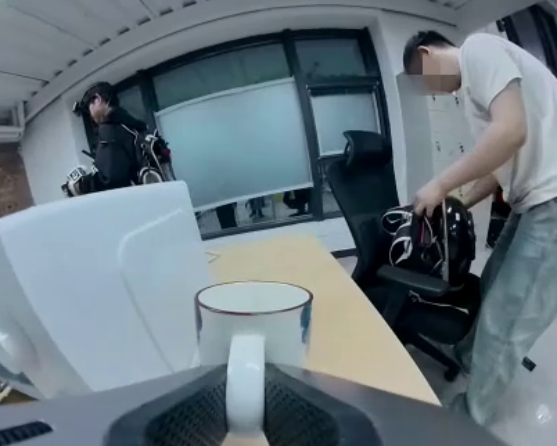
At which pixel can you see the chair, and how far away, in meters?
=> column 359, row 211, 0.86 meters
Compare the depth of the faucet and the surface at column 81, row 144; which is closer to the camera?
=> not visible
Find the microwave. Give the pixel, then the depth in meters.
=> microwave not found
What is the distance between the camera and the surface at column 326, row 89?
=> 2.10 meters
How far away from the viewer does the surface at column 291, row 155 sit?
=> 2.24 meters
